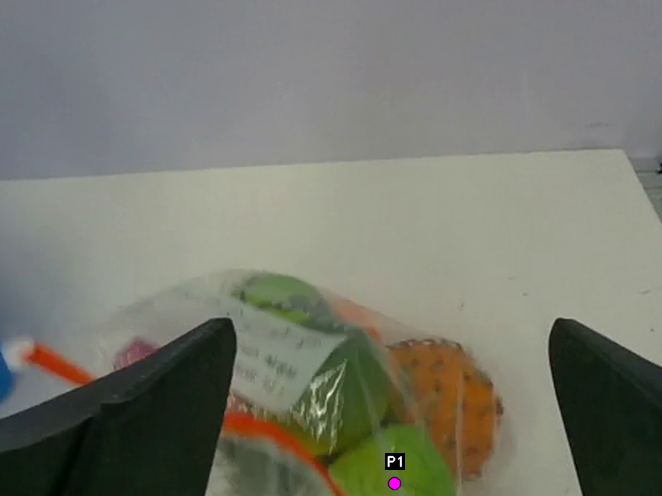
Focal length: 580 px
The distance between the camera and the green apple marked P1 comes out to 30 cm.
